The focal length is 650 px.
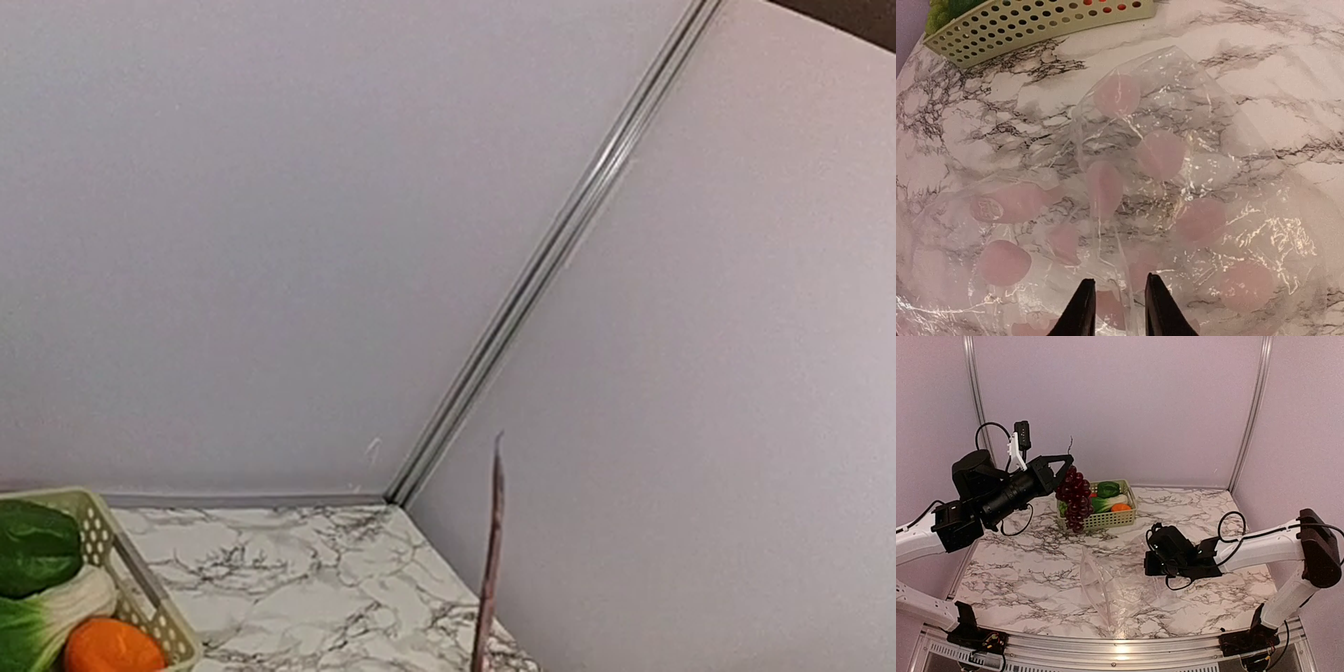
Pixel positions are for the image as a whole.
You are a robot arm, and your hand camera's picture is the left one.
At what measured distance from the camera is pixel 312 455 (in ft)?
2.808

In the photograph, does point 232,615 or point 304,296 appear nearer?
point 232,615

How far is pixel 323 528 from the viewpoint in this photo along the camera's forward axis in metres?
0.820

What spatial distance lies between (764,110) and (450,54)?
435 mm

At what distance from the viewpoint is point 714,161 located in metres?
0.800

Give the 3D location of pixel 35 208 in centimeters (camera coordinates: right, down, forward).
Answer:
(-35.3, -11.4, 47.0)

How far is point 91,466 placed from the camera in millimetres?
631

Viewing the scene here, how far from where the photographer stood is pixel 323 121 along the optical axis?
611mm

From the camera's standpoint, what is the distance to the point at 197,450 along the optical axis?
0.722m

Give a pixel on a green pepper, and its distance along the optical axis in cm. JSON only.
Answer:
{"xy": [30, 547], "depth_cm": 41.4}

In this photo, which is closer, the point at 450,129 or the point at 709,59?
the point at 450,129

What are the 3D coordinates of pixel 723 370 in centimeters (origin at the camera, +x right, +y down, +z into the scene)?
(33.7, 4.0, 74.2)

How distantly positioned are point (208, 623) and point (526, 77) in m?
0.703

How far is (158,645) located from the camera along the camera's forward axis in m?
0.457

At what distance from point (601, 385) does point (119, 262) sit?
609 millimetres

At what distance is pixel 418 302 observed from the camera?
2.739ft

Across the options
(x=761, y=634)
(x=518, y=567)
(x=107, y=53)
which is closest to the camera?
(x=107, y=53)

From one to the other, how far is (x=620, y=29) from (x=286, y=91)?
0.471 m
